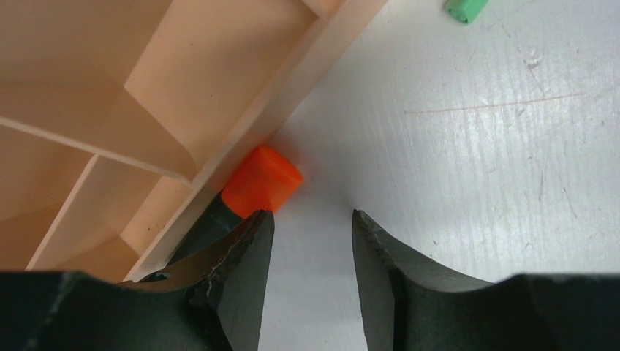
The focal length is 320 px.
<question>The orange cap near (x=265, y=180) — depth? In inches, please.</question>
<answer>Roughly 5.6 in from the viewpoint.</answer>
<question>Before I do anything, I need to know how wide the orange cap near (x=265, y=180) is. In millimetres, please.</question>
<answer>I'd say 34 mm.</answer>
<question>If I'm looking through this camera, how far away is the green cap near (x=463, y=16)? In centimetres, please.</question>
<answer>The camera is 11.8 cm from the green cap near (x=463, y=16).</answer>
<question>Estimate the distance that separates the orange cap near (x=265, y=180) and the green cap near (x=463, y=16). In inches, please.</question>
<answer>4.0 in</answer>
